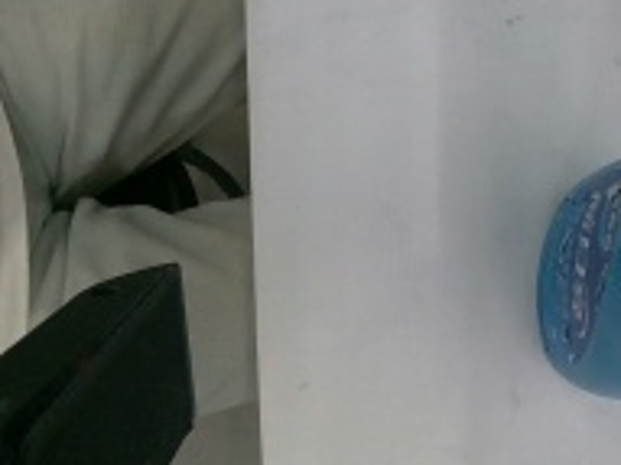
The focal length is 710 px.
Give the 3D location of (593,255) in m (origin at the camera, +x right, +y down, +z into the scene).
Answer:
(0.091, 0.007, 0.216)

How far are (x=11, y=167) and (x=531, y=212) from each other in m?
0.319

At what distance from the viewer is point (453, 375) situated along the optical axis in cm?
30.6

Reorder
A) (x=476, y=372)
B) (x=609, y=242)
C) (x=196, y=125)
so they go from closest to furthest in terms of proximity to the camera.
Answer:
(x=609, y=242) < (x=476, y=372) < (x=196, y=125)

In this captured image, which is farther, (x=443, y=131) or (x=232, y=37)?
(x=232, y=37)

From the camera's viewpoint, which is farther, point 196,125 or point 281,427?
point 196,125

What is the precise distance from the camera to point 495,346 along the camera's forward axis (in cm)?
30.5

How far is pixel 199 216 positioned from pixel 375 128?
211 mm

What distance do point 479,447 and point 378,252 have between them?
97mm

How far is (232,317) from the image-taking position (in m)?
0.457

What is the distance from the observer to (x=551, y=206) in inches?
12.05

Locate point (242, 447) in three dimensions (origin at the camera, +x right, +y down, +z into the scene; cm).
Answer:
(-8.6, 28.2, 94.4)

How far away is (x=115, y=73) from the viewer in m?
0.489

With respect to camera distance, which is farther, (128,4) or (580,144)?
(128,4)

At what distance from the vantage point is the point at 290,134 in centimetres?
32.7

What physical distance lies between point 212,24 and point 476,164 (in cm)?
24.7

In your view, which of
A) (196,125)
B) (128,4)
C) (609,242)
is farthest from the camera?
(196,125)

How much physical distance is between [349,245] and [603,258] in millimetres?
134

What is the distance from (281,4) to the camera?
1.090 ft

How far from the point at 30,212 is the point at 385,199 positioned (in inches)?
10.54

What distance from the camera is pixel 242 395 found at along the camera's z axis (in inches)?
18.26

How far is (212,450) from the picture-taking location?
0.949 meters

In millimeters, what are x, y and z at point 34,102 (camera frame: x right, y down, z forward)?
(-172, -82, 486)
